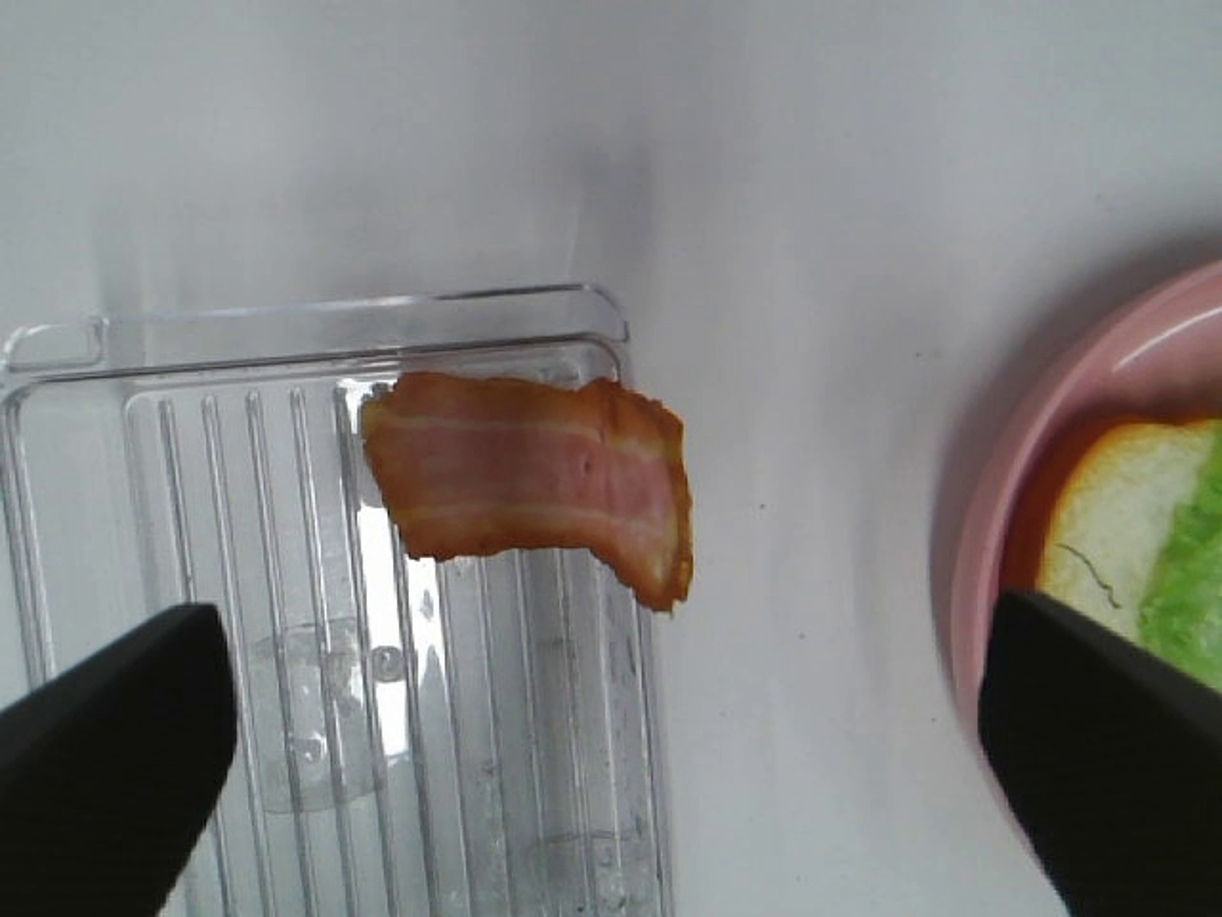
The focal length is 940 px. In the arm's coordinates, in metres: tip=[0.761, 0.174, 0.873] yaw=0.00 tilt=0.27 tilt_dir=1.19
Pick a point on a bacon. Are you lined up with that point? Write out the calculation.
Bacon: at (489, 467)
Going straight down, the gripper lands at: (546, 480)
Offset right in the picture ~ -0.015 m
Offset up in the picture ~ 0.003 m
Picture right, in the arm's axes = (cos(yaw), sin(yaw)) = (cos(0.00), sin(0.00)) = (1.000, 0.000)
Picture up, in the arm's axes = (-sin(yaw), cos(yaw)) = (0.000, 1.000)
Move = offset right * picture right + offset up * picture up = -0.015 * (1.000, 0.000) + 0.003 * (0.000, 1.000) = (-0.015, 0.003) m
New position = tip + move = (0.761, 0.174) + (-0.015, 0.003) = (0.746, 0.177) m
Length of the move = sqrt((-0.015)**2 + 0.003**2) = 0.015 m
Lined up (within 0.02 m)? 0.015 < 0.02, so yes
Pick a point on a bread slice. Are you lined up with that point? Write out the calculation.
Bread slice: at (1110, 520)
Going straight down, the gripper lands at: (546, 480)
Offset right in the picture ~ 0.149 m
Offset up in the picture ~ -0.007 m
Picture right, in the arm's axes = (cos(yaw), sin(yaw)) = (cos(0.00), sin(0.00)) = (1.000, 0.000)
Picture up, in the arm's axes = (-sin(yaw), cos(yaw)) = (0.000, 1.000)
Move = offset right * picture right + offset up * picture up = 0.149 * (1.000, 0.000) + (-0.007) * (0.000, 1.000) = (0.149, -0.007) m
New position = tip + move = (0.761, 0.174) + (0.149, -0.007) = (0.910, 0.167) m
Length of the move = sqrt(0.149**2 + (-0.007)**2) = 0.149 m
Lined up (within 0.02 m)? 0.149 >= 0.02, so no
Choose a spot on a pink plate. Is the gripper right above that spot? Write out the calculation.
Pink plate: at (1152, 358)
Going straight down, the gripper lands at: (546, 480)
Offset right in the picture ~ 0.169 m
Offset up in the picture ~ 0.035 m
Picture right, in the arm's axes = (cos(yaw), sin(yaw)) = (cos(0.00), sin(0.00)) = (1.000, 0.000)
Picture up, in the arm's axes = (-sin(yaw), cos(yaw)) = (0.000, 1.000)
Move = offset right * picture right + offset up * picture up = 0.169 * (1.000, 0.000) + 0.035 * (0.000, 1.000) = (0.169, 0.035) m
New position = tip + move = (0.761, 0.174) + (0.169, 0.035) = (0.930, 0.209) m
Length of the move = sqrt(0.169**2 + 0.035**2) = 0.173 m
Lined up (within 0.02 m)? 0.173 >= 0.02, so no
